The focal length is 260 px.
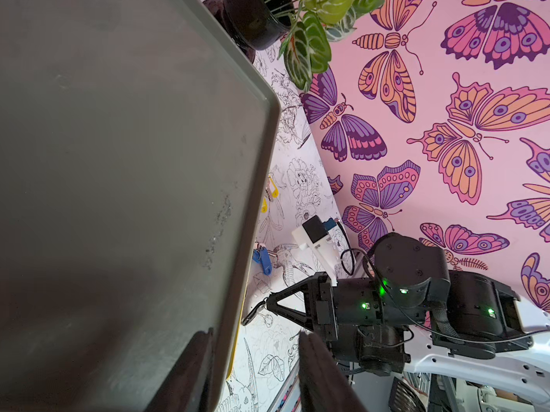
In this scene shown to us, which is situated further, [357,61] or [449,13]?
[357,61]

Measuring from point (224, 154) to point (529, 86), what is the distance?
0.665 meters

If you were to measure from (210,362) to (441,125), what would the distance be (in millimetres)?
704

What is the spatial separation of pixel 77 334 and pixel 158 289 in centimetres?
3.1

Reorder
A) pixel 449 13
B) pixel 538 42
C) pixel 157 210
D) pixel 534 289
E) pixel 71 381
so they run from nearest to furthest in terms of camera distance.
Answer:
1. pixel 71 381
2. pixel 157 210
3. pixel 538 42
4. pixel 449 13
5. pixel 534 289

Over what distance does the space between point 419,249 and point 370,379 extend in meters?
0.524

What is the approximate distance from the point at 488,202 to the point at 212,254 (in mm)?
701

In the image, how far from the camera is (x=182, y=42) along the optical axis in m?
0.148

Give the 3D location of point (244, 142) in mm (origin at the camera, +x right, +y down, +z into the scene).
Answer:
(-21, -40, 174)

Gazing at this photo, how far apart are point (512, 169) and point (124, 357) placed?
74.4 centimetres

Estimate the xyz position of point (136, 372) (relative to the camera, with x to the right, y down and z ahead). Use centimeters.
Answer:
(-5.4, 6.0, 9.9)

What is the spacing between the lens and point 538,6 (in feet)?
1.612

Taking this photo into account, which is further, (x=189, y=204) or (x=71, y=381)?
(x=189, y=204)

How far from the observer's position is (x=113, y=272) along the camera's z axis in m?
0.099

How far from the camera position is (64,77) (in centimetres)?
9.8

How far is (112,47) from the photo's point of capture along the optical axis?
116 millimetres

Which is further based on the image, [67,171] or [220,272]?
[220,272]

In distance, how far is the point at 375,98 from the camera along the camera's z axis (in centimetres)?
67.1

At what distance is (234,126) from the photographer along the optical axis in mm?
169

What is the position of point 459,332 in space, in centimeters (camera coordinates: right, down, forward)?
(19.7, 12.8, 29.8)

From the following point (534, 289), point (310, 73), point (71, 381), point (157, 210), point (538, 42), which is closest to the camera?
point (71, 381)

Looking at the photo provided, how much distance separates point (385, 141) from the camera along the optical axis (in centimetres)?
68.7

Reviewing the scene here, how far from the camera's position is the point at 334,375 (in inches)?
2.98
